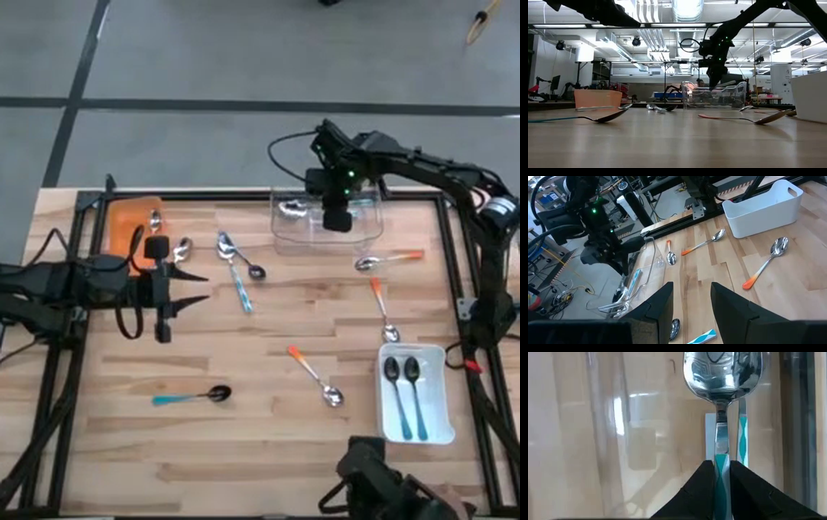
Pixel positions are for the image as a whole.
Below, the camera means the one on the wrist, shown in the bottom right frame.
Between the point at x=682, y=380 and the teal-handled metal spoon at pixel x=722, y=394, the lens is nearest to the teal-handled metal spoon at pixel x=722, y=394.
The point at x=782, y=385 has a depth from the camera of 18.3 cm.
From the viewpoint of this photo, the point at x=639, y=498 is 19.6 cm away.
Measured from the camera, the point at x=686, y=462 is 19.2 cm away.
The teal-handled metal spoon at pixel x=722, y=394 and the point at x=793, y=417 sit about 10.7 cm from each other.
In camera coordinates, the point at x=793, y=417 has a depth of 17.8 cm.
The camera is separated from the point at x=815, y=365 by 17.7 cm.
The depth at the point at x=795, y=489 is 18.1 cm.
